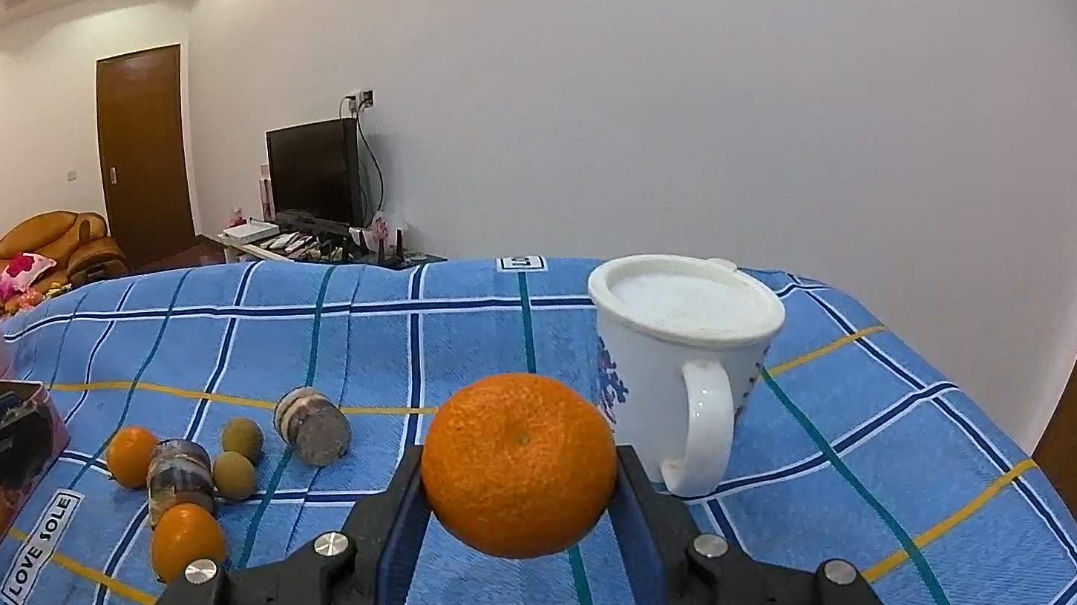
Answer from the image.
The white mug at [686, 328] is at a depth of 18 cm.
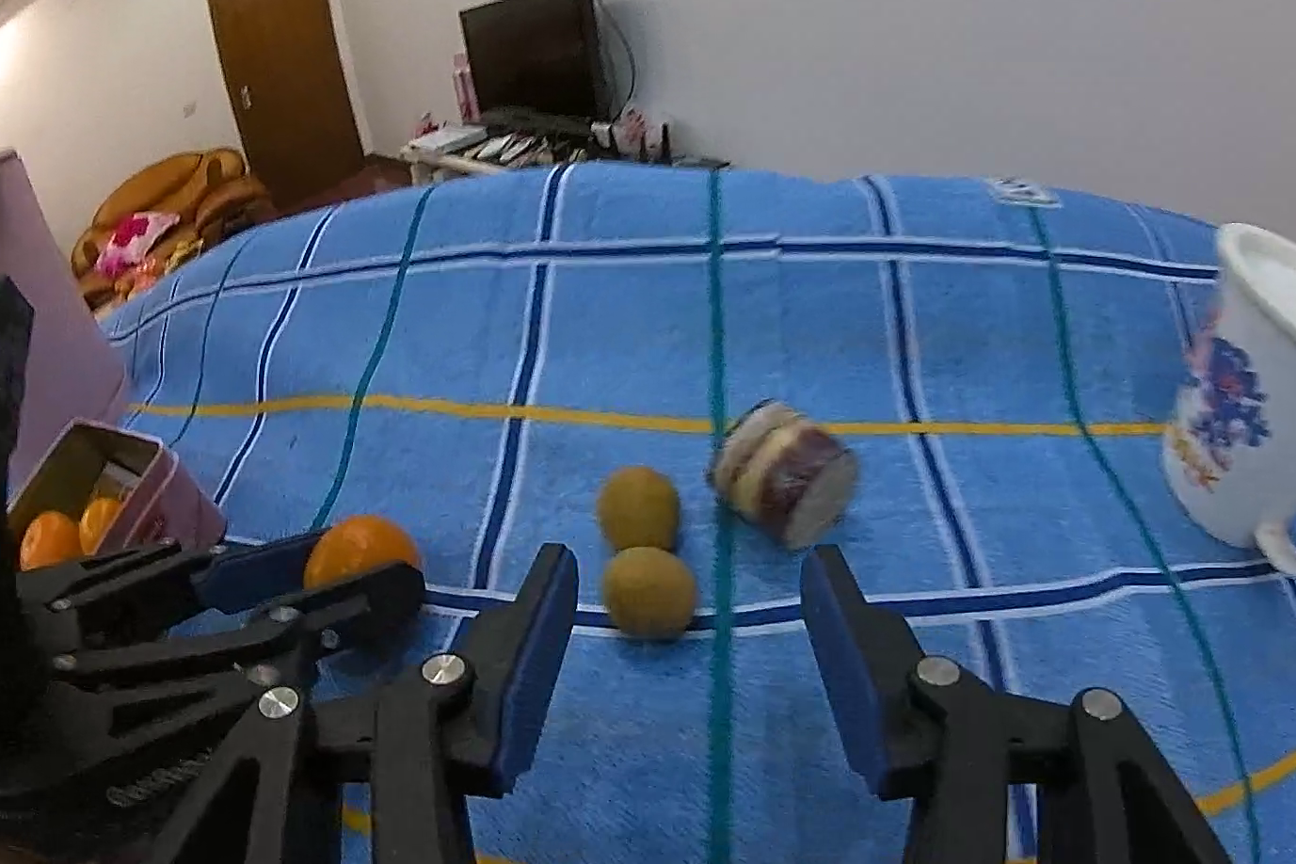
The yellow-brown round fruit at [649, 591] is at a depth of 15 cm.
